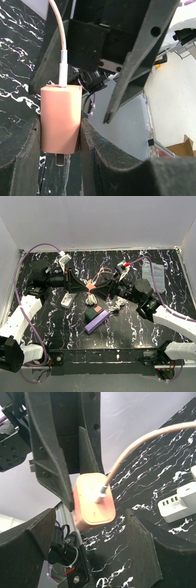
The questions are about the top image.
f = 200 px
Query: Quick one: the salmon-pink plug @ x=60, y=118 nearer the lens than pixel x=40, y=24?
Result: yes
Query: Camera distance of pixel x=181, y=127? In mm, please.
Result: 2564 millimeters
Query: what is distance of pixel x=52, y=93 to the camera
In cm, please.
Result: 12 centimeters
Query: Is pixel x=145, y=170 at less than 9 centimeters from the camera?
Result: yes
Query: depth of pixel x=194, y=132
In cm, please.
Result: 243 centimeters
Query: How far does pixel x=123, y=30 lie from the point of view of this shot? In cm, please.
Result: 19 centimeters
